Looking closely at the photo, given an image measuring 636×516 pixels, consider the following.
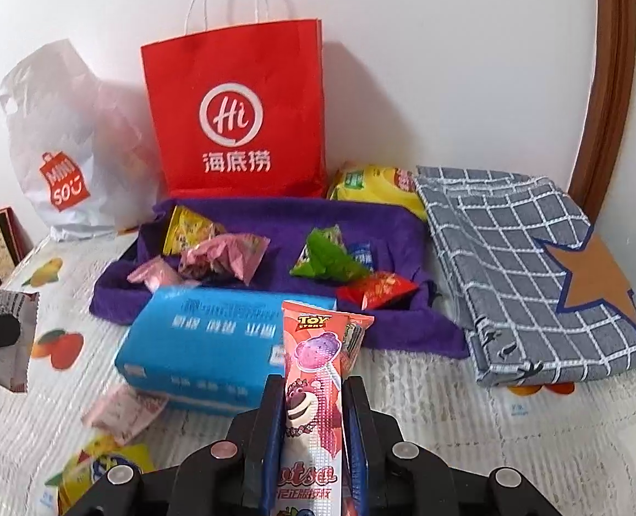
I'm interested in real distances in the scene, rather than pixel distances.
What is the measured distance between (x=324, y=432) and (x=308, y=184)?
0.378 meters

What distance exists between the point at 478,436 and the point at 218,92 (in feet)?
1.460

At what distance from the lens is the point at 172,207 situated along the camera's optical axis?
1.470 ft

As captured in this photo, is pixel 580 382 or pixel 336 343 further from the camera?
pixel 580 382

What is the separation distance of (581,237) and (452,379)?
300mm

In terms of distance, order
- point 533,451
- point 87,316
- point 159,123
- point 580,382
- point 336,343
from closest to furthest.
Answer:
point 336,343
point 533,451
point 580,382
point 87,316
point 159,123

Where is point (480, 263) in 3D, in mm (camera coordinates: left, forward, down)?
(-160, 309, 2)

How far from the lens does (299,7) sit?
388 mm

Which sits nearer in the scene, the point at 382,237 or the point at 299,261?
the point at 299,261

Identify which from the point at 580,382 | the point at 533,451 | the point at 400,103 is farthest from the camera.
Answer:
the point at 400,103

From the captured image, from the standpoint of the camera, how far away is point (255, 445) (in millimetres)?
71

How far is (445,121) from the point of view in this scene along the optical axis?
1.553 ft

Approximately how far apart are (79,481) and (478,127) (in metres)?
0.617

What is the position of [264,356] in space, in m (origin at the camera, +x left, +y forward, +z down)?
(0.034, 0.207, 0.062)

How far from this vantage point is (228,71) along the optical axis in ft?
1.158

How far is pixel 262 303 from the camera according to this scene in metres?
0.244

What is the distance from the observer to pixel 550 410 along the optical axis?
0.216 metres

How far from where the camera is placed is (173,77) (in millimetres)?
358

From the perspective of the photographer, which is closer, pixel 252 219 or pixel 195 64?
pixel 195 64

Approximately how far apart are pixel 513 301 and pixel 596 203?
1.263 feet

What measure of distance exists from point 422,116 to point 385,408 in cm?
42.5

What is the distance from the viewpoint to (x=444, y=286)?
355 millimetres

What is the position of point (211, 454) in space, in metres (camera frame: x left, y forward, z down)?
(0.025, 0.067, 0.045)
